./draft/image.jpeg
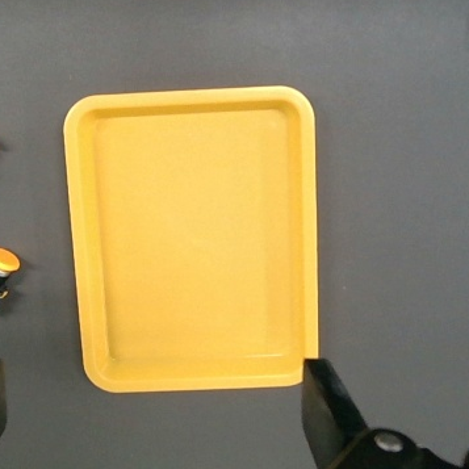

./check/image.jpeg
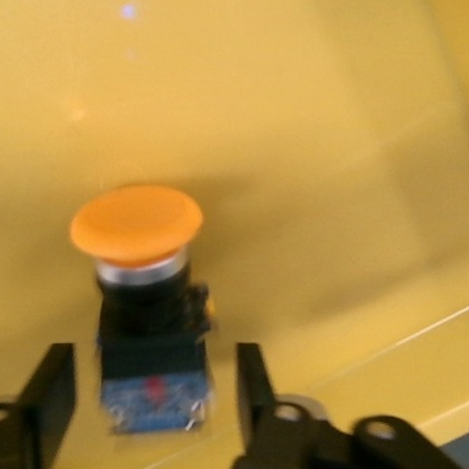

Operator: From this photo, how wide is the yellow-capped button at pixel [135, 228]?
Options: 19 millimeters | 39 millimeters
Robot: 39 millimeters
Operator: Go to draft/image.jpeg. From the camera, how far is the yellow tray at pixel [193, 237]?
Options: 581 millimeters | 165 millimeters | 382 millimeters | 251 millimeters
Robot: 581 millimeters
